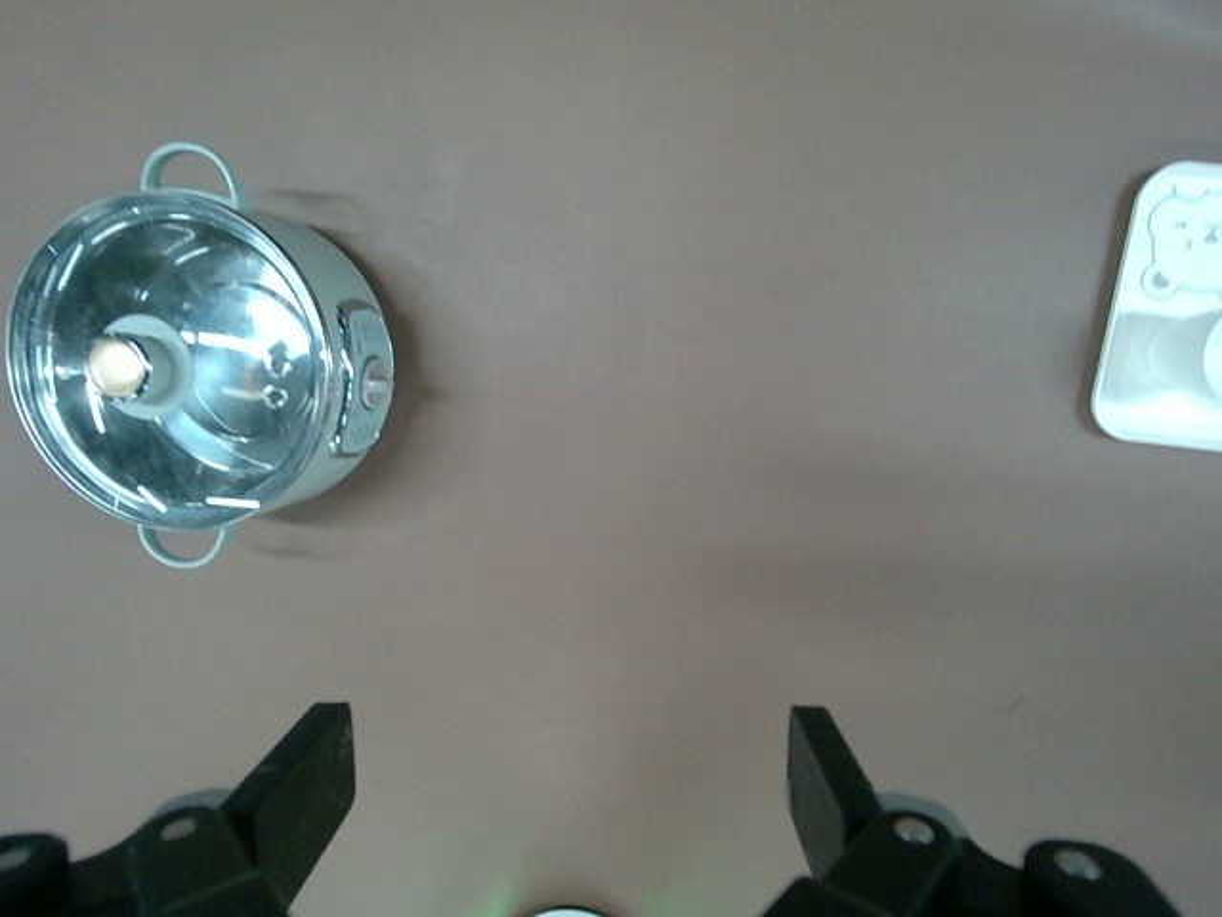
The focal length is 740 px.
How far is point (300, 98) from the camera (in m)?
0.624
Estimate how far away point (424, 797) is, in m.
0.714
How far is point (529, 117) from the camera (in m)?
0.615
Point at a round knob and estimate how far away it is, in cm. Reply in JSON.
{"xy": [117, 363], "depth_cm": 47.3}
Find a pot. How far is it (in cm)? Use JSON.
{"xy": [235, 352], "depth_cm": 60.3}
